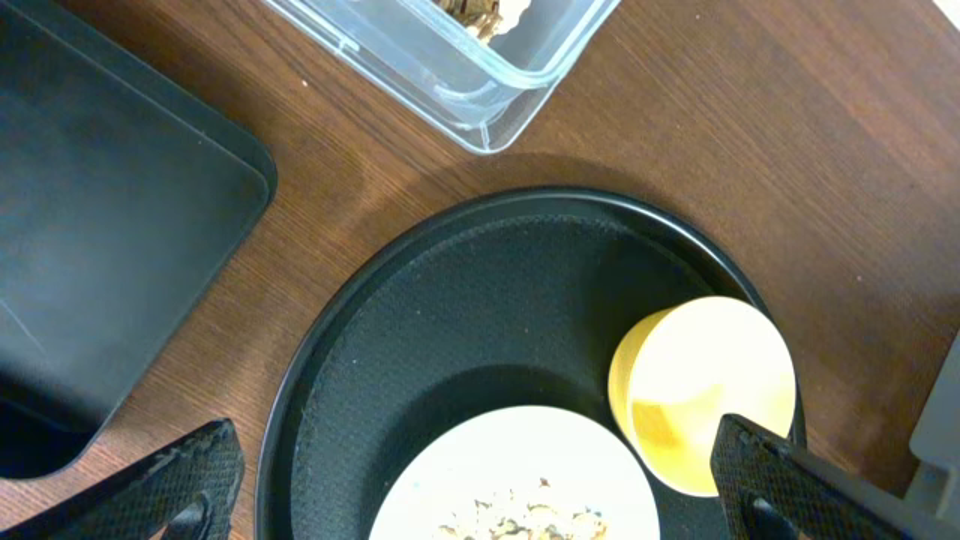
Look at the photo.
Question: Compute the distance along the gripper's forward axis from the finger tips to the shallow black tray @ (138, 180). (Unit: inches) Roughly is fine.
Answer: 7 inches along the approach axis.

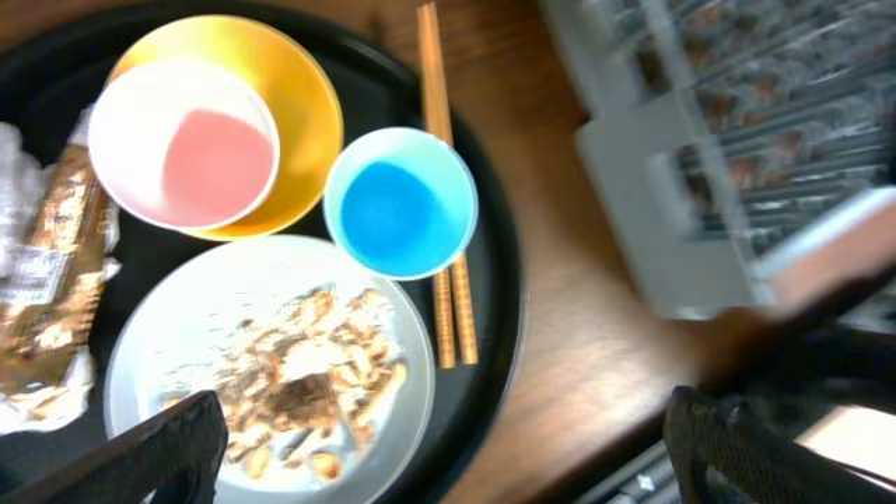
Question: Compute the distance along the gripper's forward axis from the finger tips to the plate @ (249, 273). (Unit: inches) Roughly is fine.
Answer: 7 inches along the approach axis.

